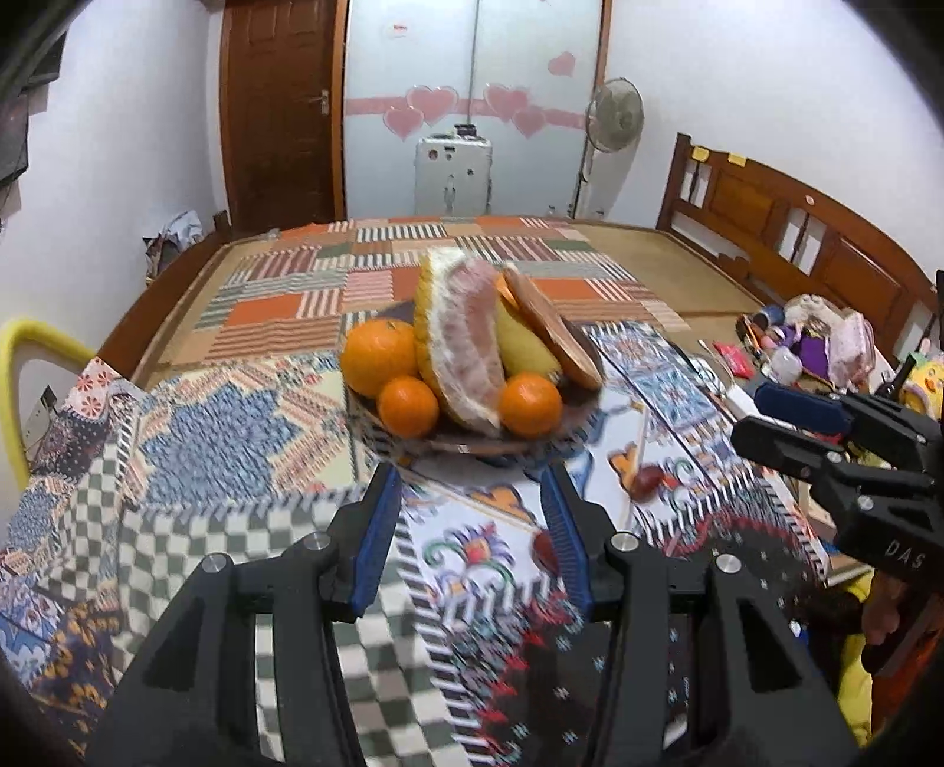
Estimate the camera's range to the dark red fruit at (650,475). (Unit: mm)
Maybe 205 mm.
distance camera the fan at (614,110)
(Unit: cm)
It's about 129.2 cm away.
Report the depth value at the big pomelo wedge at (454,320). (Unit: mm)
Roughly 210 mm from the viewpoint.
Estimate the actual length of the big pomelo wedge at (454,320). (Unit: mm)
Looks like 112 mm.
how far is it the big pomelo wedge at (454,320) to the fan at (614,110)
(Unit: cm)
180.3 cm or so.
